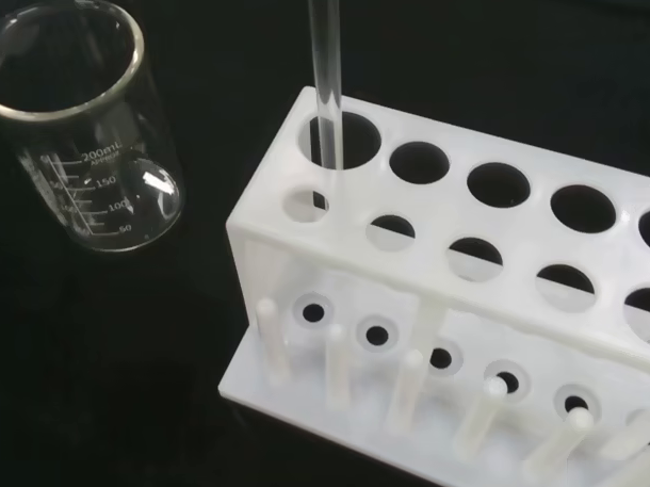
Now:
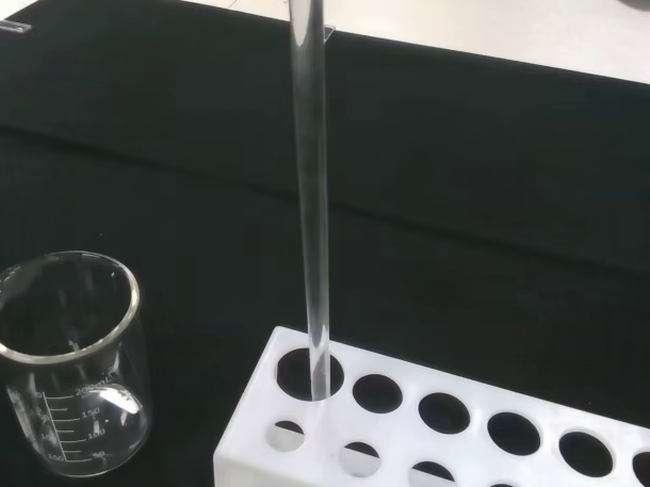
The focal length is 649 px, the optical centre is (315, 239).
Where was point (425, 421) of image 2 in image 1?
[474, 193]
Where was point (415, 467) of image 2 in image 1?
[455, 245]
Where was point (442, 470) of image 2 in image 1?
[488, 248]
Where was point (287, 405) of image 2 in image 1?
[309, 173]
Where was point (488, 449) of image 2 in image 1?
[548, 225]
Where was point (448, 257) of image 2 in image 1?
[533, 19]
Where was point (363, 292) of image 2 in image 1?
[426, 62]
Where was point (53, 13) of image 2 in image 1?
out of view
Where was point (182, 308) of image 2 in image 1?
[218, 81]
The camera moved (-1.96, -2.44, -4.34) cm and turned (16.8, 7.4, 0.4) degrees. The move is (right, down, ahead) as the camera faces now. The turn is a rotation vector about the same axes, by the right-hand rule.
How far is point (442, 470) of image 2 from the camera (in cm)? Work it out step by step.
In image 1: (488, 248)
Lens distortion: small
Without the rotation = (488, 248) rotated by (-16.8, -7.4, -0.4) degrees = (407, 441)
Parallax in x = 407 - 442 = -35 px
Pixels from centre = 407 - 315 = 92 px
Depth = (focal length * move right - pixels from centre * move ahead) / parallax = (649 * (-1.96) - 92 * (-4.34)) / (-35) = (-1272.04 - (-399.28)) / (-35) = -872.76 / (-35) = 24.9 cm
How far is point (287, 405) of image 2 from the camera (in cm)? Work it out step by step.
In image 1: (309, 173)
Lens distortion: small
Without the rotation = (309, 173) rotated by (-16.8, -7.4, -0.4) degrees = (224, 366)
Parallax in x = 224 - 287 = -63 px
Pixels from centre = 224 - 315 = -91 px
Depth = (focal length * move right - pixels from centre * move ahead) / parallax = (649 * (-1.96) - (-91) * (-4.34)) / (-63) = (-1272.04 - 394.94) / (-63) = -1666.98 / (-63) = 26.5 cm
